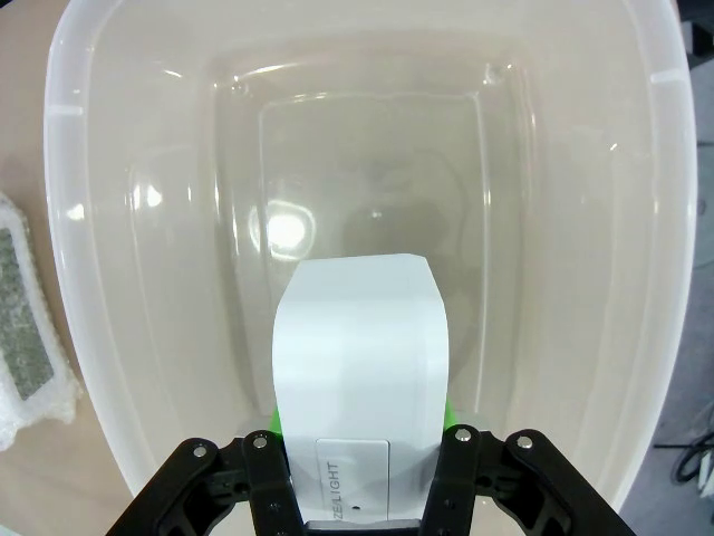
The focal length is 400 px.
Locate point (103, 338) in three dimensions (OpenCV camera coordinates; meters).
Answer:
(-0.091, 0.023, 0.125)

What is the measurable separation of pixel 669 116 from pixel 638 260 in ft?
0.18

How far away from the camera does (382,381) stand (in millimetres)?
94

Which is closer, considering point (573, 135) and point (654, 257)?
point (654, 257)

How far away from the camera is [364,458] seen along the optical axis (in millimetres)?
101

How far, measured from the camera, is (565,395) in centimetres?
18.7

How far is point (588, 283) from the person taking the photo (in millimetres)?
163

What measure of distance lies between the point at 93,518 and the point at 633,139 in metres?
0.51

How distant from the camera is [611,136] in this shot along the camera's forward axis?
5.02 inches

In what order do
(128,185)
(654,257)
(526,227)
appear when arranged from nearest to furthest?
(654,257) < (128,185) < (526,227)

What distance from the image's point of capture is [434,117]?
19.2 centimetres

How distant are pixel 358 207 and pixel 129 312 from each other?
0.397 ft

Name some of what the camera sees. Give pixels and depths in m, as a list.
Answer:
- bare clock [359, 336]: 0.094 m

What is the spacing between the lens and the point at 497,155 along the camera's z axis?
0.640 feet

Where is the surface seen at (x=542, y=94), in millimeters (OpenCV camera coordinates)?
(91, -89, 172)

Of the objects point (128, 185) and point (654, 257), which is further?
point (128, 185)

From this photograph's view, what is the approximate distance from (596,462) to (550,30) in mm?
194

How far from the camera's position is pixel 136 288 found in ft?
0.46
